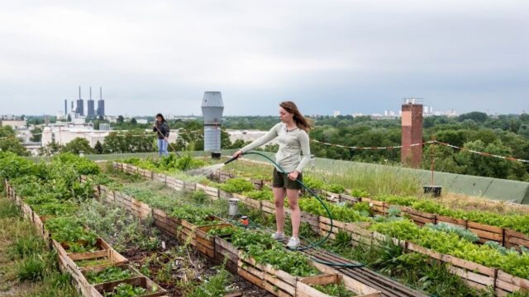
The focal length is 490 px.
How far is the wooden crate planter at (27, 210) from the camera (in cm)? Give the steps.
Opposite edges: (23, 202), (32, 221)
Physical size ≈ 30.7 cm
Size in the image = √((32 − 23)² + (221 − 202)²) = 21 px
Distance = focal length × physical size ÷ size in the image = 490 × 30.7 ÷ 21 = 716.3 cm
